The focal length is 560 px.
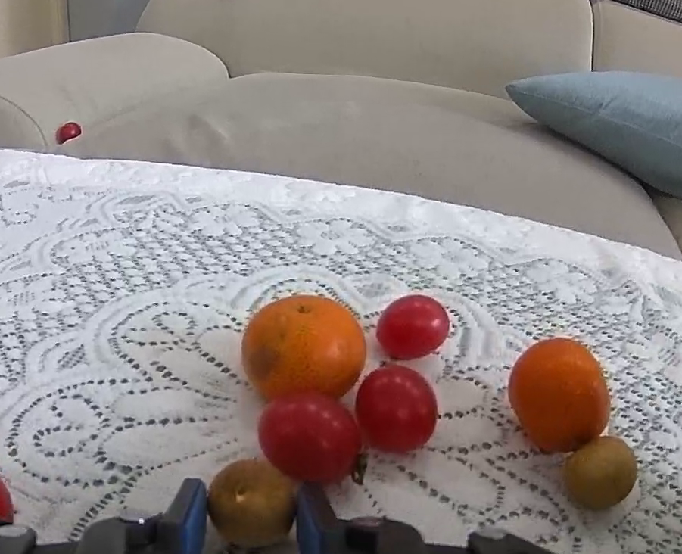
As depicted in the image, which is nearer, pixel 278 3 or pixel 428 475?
pixel 428 475

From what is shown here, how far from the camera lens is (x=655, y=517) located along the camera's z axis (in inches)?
7.11

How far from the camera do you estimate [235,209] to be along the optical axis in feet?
1.330

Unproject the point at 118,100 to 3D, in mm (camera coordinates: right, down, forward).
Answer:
(-332, -284, 805)

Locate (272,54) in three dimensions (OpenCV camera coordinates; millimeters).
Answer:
(-131, -481, 1155)

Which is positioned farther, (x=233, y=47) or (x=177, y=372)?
(x=233, y=47)

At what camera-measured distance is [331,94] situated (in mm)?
787

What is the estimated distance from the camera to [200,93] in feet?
2.573

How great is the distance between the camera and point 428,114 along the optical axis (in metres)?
0.693

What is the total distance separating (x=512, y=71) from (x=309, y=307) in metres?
1.013

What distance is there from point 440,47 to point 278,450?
1071 millimetres

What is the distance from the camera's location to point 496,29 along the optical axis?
105.4cm

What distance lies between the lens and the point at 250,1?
1140 mm

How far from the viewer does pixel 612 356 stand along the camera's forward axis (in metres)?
0.277

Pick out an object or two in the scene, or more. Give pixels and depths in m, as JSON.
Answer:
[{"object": "beige sofa", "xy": [337, 40], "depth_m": 1.120}, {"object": "small brown fruit", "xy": [251, 502], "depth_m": 0.148}, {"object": "stray red tomato", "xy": [68, 132], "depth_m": 0.683}]

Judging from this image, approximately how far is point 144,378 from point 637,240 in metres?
0.457

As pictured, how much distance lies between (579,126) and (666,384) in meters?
0.469

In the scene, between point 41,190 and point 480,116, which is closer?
point 41,190
